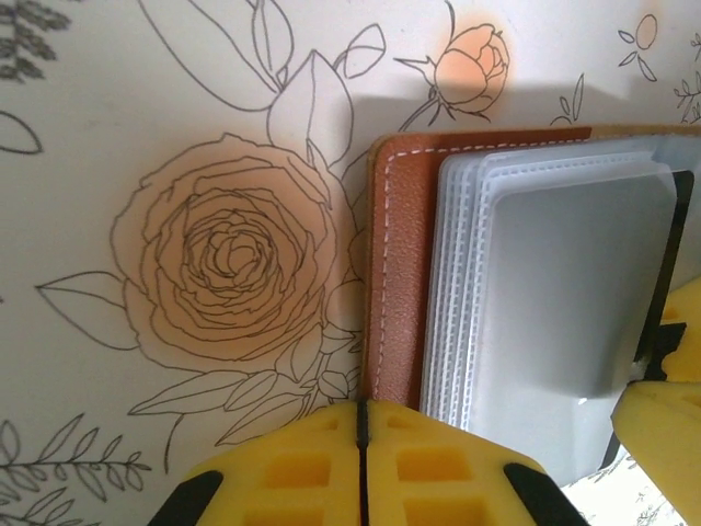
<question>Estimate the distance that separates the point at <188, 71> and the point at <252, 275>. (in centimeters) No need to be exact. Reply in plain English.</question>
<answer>My estimate is 3 centimetres.</answer>
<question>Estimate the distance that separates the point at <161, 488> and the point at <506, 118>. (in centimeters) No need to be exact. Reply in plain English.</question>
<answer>My estimate is 10 centimetres.</answer>
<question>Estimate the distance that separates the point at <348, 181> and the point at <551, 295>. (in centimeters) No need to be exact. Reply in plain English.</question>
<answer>My estimate is 5 centimetres.</answer>
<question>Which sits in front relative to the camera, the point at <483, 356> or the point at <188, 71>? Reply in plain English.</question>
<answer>The point at <188, 71> is closer.</answer>
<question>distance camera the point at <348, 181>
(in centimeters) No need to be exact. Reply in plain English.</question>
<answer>Its depth is about 8 centimetres.</answer>
